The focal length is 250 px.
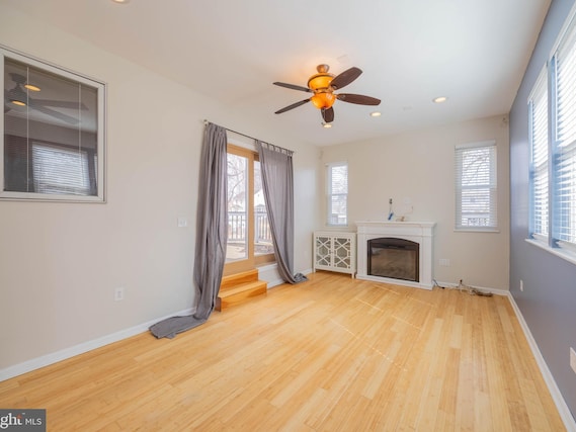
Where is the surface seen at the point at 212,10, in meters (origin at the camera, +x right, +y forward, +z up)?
(-0.56, 1.90, 1.54)

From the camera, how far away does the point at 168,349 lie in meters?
2.33

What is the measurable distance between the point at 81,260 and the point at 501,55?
4288 mm

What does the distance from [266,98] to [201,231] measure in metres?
1.89

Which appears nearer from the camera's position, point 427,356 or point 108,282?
point 427,356

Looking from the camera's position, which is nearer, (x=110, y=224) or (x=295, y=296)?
(x=110, y=224)

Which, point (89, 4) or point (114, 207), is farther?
point (114, 207)

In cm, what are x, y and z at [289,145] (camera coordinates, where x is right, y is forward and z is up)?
(4, 462, 131)

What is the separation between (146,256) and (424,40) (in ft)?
11.1

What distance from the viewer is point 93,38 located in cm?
228

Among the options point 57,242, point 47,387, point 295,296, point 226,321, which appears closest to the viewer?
point 47,387

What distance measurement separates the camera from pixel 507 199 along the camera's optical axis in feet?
11.6

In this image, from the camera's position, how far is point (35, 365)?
2.08 meters

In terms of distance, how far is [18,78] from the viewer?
6.70ft

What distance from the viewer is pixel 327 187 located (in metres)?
5.43

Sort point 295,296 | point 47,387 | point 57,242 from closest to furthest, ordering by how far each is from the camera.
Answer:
point 47,387
point 57,242
point 295,296

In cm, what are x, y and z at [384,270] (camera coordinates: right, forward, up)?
(177, 445, -99)

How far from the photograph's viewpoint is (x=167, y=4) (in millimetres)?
1861

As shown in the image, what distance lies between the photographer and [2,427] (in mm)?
1562

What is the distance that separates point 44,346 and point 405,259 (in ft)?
15.0

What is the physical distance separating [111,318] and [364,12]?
11.3 feet

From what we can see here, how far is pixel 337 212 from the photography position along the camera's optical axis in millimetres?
5318

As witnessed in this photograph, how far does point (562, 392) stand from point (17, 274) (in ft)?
12.7
